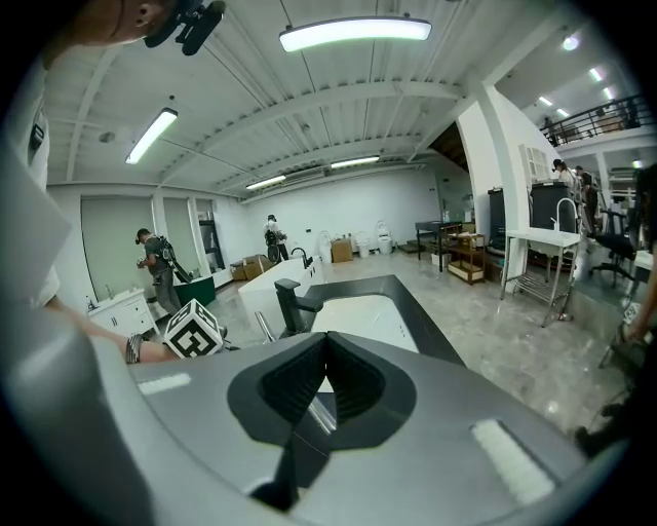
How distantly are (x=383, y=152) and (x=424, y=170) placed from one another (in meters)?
2.086

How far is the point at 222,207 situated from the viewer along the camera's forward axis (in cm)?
412.7

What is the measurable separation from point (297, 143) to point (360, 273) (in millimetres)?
3070

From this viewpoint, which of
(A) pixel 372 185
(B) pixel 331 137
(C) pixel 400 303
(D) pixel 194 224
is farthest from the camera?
(A) pixel 372 185

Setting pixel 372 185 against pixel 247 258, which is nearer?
pixel 247 258

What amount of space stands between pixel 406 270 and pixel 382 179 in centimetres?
315.2

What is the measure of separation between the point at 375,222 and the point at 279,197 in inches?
128.47

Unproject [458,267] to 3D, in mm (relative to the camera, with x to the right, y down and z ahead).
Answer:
(2147, 166, 2107)

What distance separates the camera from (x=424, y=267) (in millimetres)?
2807

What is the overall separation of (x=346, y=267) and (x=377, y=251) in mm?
1557

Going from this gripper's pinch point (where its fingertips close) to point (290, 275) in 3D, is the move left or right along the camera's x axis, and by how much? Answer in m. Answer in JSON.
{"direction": "left", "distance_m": 0.467}

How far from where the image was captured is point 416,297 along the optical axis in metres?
1.895

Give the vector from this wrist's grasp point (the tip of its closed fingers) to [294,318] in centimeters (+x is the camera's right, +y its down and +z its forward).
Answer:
(-9.9, 13.9, 35.2)

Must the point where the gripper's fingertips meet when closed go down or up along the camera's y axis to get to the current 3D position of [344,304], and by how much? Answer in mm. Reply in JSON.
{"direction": "down", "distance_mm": 146}

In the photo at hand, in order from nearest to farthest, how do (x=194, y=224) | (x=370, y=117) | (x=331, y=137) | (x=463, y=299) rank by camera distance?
1. (x=463, y=299)
2. (x=370, y=117)
3. (x=331, y=137)
4. (x=194, y=224)

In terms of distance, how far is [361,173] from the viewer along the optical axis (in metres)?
4.238

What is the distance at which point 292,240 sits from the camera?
16.960 ft

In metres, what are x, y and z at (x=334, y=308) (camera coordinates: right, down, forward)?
(0.025, 0.209, 0.614)

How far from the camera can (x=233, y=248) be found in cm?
447.9

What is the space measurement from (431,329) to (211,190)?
16.863 ft

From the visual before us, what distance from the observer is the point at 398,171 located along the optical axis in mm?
4303

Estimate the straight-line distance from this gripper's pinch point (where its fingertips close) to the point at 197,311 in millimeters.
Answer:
217

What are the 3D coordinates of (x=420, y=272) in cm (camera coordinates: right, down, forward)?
(170.9, 28.2, 261.1)

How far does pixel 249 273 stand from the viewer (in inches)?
159.62

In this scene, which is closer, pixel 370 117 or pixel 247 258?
pixel 370 117

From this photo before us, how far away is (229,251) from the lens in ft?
14.140

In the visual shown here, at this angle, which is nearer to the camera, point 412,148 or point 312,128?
point 312,128
